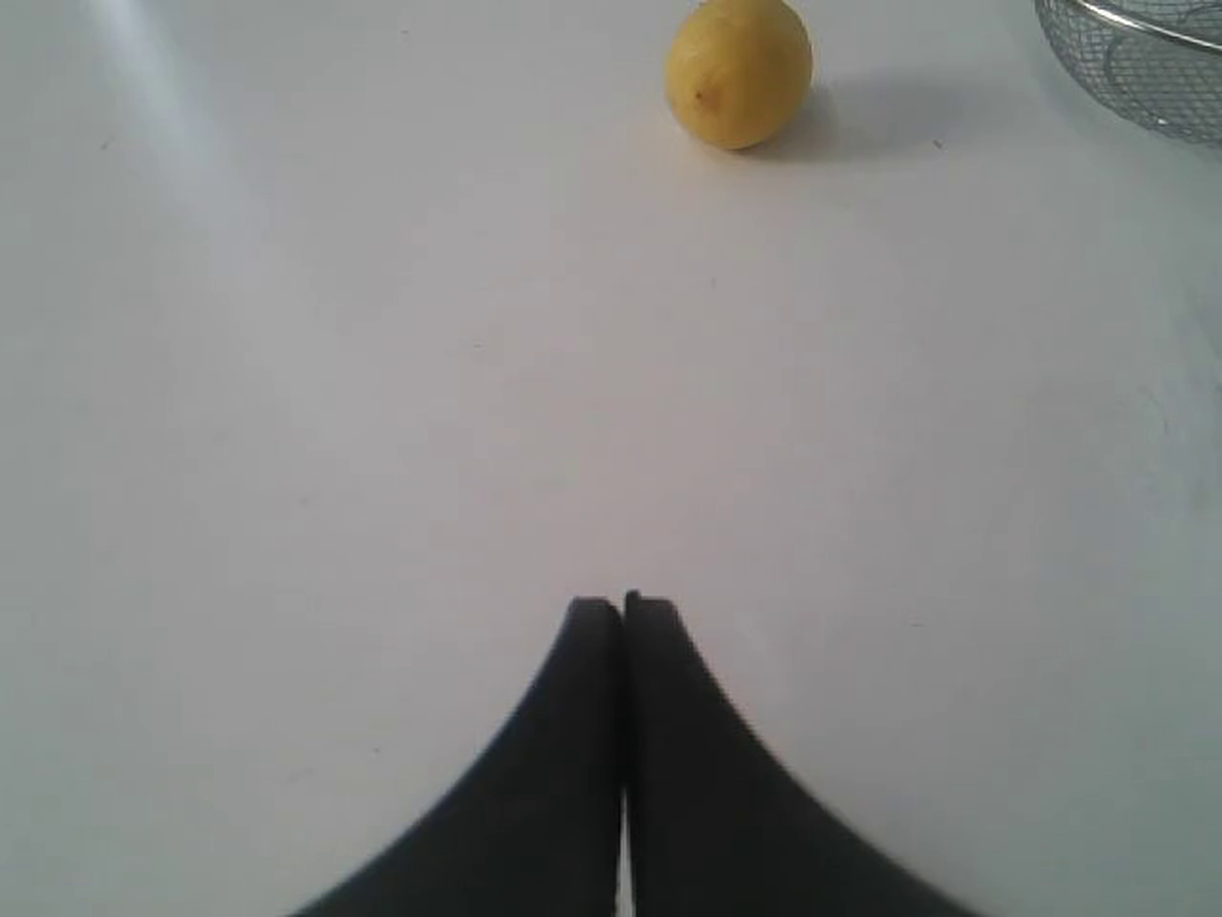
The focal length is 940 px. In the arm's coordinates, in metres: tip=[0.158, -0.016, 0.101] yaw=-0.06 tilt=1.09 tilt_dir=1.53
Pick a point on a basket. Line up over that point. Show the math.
Basket: pixel (1142, 56)
Spot straight below the gripper: (633, 915)
Offset right in the picture ≈ 0.194 m
Offset up in the picture ≈ 0.278 m
Picture right, in the arm's axes = (cos(yaw), sin(yaw)) = (cos(-0.06), sin(-0.06)) = (0.998, -0.060)
Picture up, in the arm's axes = (-sin(yaw), cos(yaw)) = (0.060, 0.998)
Move = offset right * picture right + offset up * picture up = 0.194 * (0.998, -0.060) + 0.278 * (0.060, 0.998) = (0.210, 0.266) m
Goal = tip + move = (0.158, -0.016) + (0.210, 0.266) = (0.368, 0.250) m
Distance to move = sqrt(0.210^2 + 0.266^2) = 0.339 m
Lined up to begin with (within 0.02 m)? 0.339 >= 0.02, so no
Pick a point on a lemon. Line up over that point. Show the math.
Lemon: pixel (739, 71)
Spot straight below the gripper: (633, 915)
Offset right in the picture ≈ 0.045 m
Offset up in the picture ≈ 0.272 m
Picture right, in the arm's axes = (cos(yaw), sin(yaw)) = (cos(-0.06), sin(-0.06)) = (0.998, -0.060)
Picture up, in the arm's axes = (-sin(yaw), cos(yaw)) = (0.060, 0.998)
Move = offset right * picture right + offset up * picture up = 0.045 * (0.998, -0.060) + 0.272 * (0.060, 0.998) = (0.061, 0.269) m
Goal = tip + move = (0.158, -0.016) + (0.061, 0.269) = (0.219, 0.253) m
Distance to move = sqrt(0.061^2 + 0.269^2) = 0.276 m
Lined up to begin with (within 0.02 m)? 0.276 >= 0.02, so no
